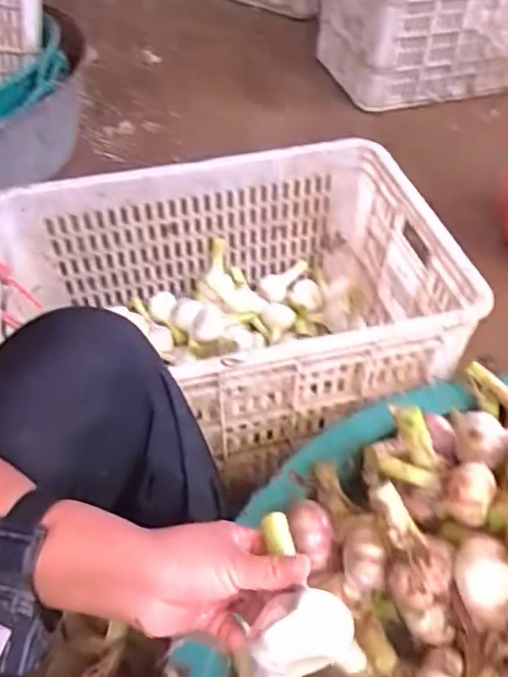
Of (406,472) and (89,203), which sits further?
(89,203)

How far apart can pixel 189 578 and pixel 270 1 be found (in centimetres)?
203.5

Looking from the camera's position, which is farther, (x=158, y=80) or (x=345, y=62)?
(x=158, y=80)

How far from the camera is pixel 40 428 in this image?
433mm

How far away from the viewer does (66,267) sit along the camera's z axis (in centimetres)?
86.3

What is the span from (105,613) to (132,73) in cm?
171.0

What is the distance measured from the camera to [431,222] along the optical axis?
730mm

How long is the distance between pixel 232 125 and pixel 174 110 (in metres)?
0.166

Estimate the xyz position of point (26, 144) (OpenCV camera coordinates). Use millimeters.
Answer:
(-416, -354, 1103)

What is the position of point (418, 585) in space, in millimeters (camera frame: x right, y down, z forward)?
(126, 189, 453)

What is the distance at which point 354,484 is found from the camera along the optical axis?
619 millimetres

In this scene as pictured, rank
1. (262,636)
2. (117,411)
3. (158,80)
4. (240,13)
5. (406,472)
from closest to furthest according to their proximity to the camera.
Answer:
(262,636), (117,411), (406,472), (158,80), (240,13)

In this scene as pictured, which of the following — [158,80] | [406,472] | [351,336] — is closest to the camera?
[406,472]

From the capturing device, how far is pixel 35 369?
0.440 metres

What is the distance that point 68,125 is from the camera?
49.27 inches

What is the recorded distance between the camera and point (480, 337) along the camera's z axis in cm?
102.5

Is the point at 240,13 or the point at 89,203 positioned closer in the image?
the point at 89,203

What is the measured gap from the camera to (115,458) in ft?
1.507

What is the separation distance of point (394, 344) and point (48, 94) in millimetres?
867

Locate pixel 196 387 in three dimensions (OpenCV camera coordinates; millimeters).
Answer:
(-58, 49, 598)

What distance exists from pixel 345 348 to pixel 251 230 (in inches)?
14.24

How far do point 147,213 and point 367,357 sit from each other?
39.1cm

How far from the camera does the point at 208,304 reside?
90.3 cm
